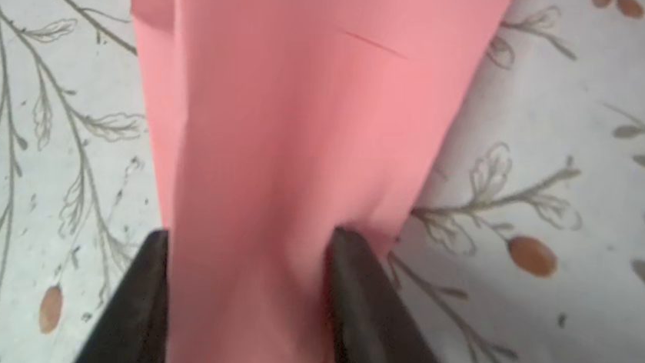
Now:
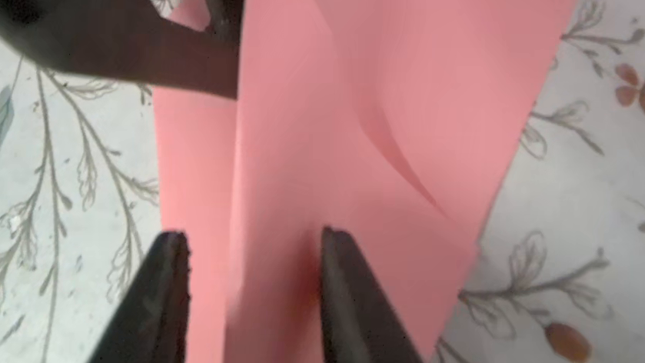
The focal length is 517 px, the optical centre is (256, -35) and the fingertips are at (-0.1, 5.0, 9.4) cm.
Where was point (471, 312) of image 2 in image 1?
[428, 230]
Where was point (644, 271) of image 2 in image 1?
[618, 177]
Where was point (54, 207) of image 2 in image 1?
[11, 148]
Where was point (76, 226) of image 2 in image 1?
[31, 166]
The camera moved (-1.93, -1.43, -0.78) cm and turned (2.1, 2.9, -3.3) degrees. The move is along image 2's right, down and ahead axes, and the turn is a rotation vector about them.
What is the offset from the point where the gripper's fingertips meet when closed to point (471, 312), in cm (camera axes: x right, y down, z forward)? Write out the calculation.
Same point in image 1: (428, 230)
Lens distortion: small
Corrected for the turn = (428, 230) rotated by (-2.1, -2.9, 3.3) degrees = (386, 259)
Disparity in x = 386 - 471 = -85 px
Pixels from centre = 386 - 256 = 130 px
Depth = (focal length * move right - pixels from centre * move ahead) / disparity = (517 * (-1.93) - 130 * (-0.78)) / (-85) = (-997.81 - (-101.4)) / (-85) = -896.41 / (-85) = 10.5 cm
Right of the camera: about 4.4 cm
Down from the camera: about 6.6 cm
Offset = (right, down, depth) - fingertips = (4.4, 6.6, 10.5) - (-0.1, 5.0, 9.4) = (4.5, 1.6, 1.1) cm
Would closing now pinch that exact spot? no
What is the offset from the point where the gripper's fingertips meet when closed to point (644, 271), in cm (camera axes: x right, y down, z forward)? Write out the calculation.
Same point in image 1: (618, 177)
Lens distortion: small
Corrected for the turn = (618, 177) rotated by (-2.1, -2.9, 3.3) degrees = (573, 212)
Disparity in x = 573 - 644 = -71 px
Pixels from centre = 573 - 256 = 317 px
Depth = (focal length * move right - pixels from centre * move ahead) / disparity = (517 * (-1.93) - 317 * (-0.78)) / (-71) = (-997.81 - (-247.26)) / (-71) = -750.55 / (-71) = 10.6 cm
Right of the camera: about 8.0 cm
Down from the camera: about 5.9 cm
Offset = (right, down, depth) - fingertips = (8.0, 5.9, 10.6) - (-0.1, 5.0, 9.4) = (8.1, 0.9, 1.2) cm
Would closing now pinch that exact spot? no
